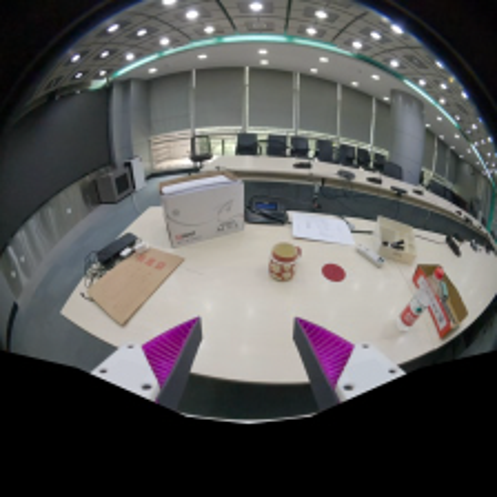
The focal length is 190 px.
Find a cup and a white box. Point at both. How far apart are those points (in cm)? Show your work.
Cup: at (282, 258), depth ~ 55.4 cm
White box: at (194, 214), depth ~ 69.3 cm
Offset across the image ~ 34.0 cm
Depth offset = 69.3 - 55.4 = 13.9 cm
Straight-line distance = sqrt(offset across the image**2 + depth offset**2) = sqrt(34.0**2 + 13.9**2) = 36.7 cm
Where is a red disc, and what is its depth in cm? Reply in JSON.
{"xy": [329, 271], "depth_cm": 63.5}
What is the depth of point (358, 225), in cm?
93.1
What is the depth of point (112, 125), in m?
2.63
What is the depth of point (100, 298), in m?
0.48
